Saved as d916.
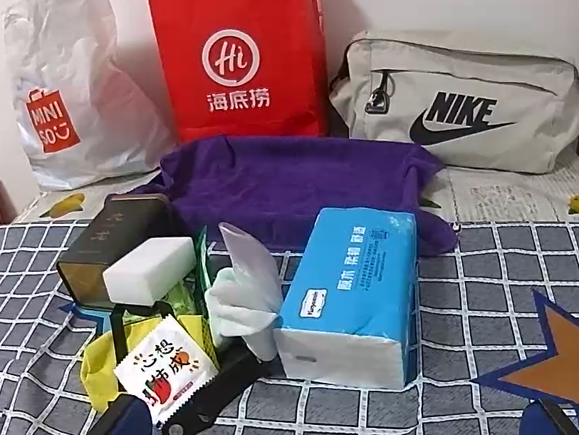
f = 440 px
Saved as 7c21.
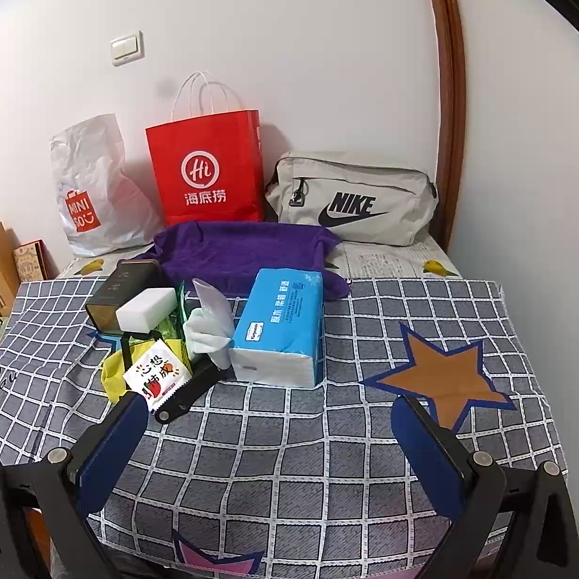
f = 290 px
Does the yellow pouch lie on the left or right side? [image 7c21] Left
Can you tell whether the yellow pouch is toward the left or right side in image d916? Left
